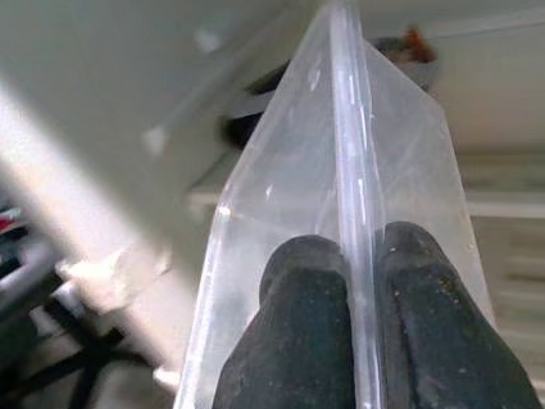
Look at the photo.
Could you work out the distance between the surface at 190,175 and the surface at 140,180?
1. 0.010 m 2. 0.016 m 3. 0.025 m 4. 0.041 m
4

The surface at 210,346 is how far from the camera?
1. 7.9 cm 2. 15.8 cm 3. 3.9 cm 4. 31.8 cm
2

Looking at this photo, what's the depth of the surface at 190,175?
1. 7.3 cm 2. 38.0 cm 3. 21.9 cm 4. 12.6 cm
2

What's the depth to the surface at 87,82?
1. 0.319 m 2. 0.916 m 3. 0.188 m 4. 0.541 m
1

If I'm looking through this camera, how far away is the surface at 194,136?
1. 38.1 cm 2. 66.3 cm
1

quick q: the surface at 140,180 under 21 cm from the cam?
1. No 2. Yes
1

